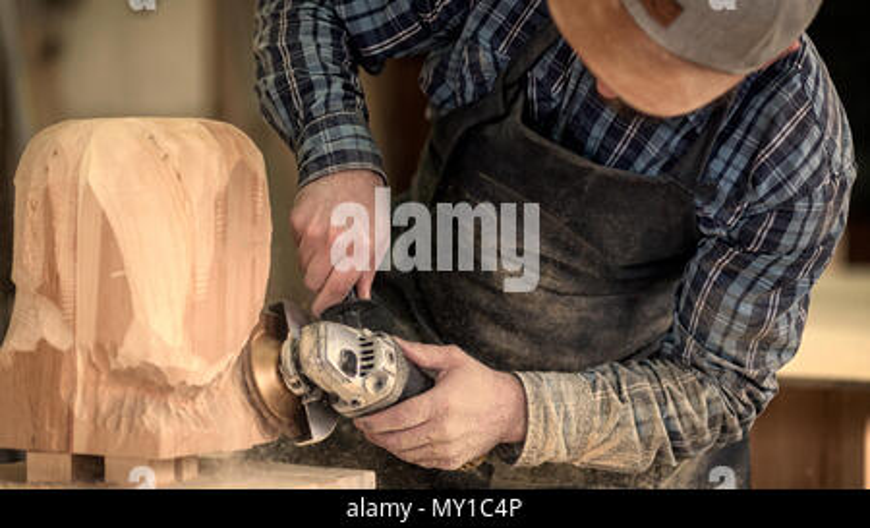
[INFO] range to the power tool (feet): 5.9
[INFO] distance camera to the dark leather apron (feet): 6.7
[INFO] distance camera to the grinder disc (feet): 6.1
[INFO] the dark leather apron at (575, 287) to the power tool at (323, 370) dist (feet): 1.1
[INFO] point (405, 120) observed depth (feet): 6.7
[INFO] point (727, 385) camera range (feet): 6.9
[INFO] distance from camera to point (24, 329) (feet): 6.0
[INFO] point (519, 364) camera range (feet): 6.7
